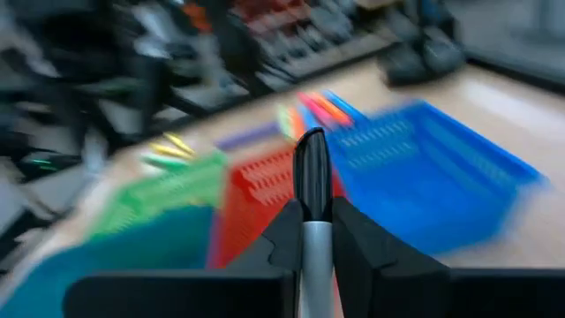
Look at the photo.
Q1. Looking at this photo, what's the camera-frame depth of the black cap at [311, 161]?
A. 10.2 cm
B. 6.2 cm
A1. A

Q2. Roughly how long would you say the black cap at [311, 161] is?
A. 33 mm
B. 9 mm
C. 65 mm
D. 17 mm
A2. A

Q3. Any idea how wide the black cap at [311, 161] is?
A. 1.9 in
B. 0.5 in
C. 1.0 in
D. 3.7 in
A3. B

